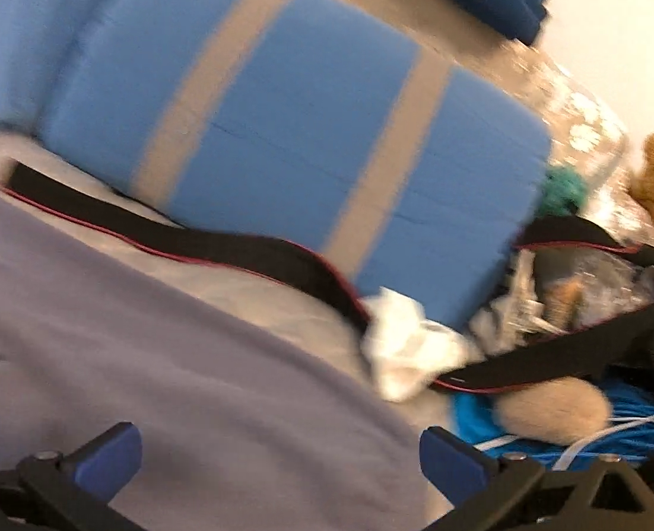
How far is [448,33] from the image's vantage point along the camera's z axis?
556 mm

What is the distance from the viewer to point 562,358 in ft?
1.35

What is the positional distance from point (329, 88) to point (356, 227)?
0.16 metres

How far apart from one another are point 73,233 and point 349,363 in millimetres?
284

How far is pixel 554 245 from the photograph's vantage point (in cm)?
46.7

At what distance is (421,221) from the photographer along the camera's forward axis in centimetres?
47.6

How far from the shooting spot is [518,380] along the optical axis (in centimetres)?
41.7

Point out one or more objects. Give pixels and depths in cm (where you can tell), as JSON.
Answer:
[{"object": "white cloth", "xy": [410, 343], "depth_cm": 41.1}, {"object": "grey-lavender garment", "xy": [60, 337]}]

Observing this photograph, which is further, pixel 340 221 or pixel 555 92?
pixel 555 92

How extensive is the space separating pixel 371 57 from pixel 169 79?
224mm

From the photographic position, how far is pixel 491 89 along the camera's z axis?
0.50 meters

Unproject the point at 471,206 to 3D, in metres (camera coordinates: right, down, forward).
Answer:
(0.165, -0.069, 0.482)

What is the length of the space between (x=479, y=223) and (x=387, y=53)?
0.723ft

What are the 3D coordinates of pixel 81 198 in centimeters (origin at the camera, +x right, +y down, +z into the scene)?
(-24.6, -7.5, 39.6)

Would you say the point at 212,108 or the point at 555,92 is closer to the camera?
the point at 212,108

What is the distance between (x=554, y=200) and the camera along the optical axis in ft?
1.70

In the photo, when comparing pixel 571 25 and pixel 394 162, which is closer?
pixel 394 162

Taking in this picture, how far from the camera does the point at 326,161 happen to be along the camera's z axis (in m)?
0.46
